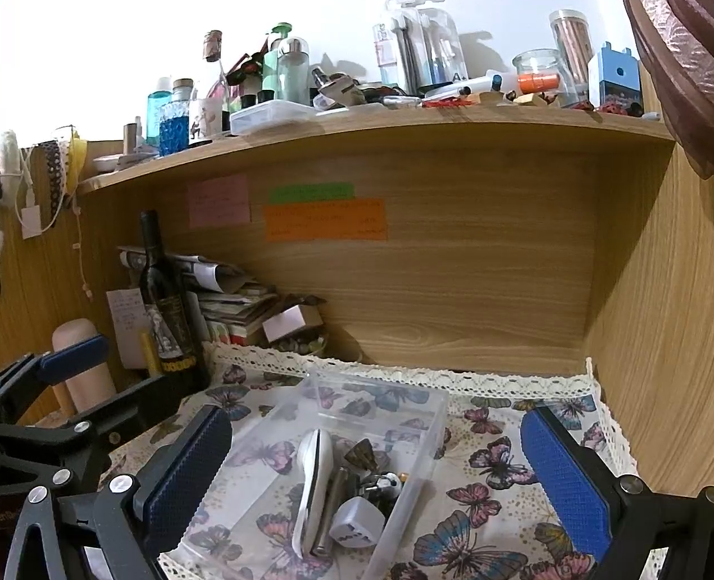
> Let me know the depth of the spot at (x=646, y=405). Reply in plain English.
The spot at (x=646, y=405) sits about 233mm away.
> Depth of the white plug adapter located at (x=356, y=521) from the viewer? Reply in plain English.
Somewhere near 224mm.
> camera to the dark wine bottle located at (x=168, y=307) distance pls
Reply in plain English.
Roughly 449mm from the viewpoint.
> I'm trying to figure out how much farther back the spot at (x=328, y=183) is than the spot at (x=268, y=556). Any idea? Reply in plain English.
Roughly 290mm.
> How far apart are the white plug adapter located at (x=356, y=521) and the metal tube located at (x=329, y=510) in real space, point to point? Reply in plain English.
45mm or so.
